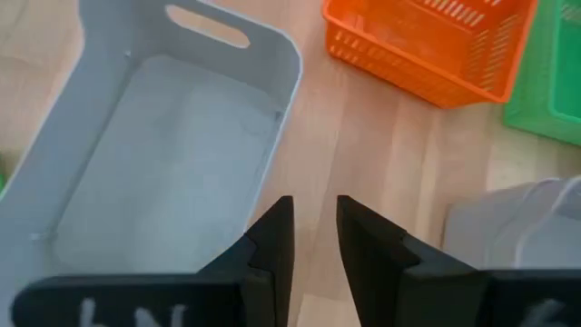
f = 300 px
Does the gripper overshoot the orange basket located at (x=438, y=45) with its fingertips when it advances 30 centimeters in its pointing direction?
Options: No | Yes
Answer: Yes
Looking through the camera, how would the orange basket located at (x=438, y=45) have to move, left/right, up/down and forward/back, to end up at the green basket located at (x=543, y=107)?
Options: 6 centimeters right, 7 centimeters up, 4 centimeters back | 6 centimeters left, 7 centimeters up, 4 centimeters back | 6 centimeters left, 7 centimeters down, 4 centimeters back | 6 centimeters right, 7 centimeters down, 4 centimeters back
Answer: 6 centimeters right, 7 centimeters down, 4 centimeters back
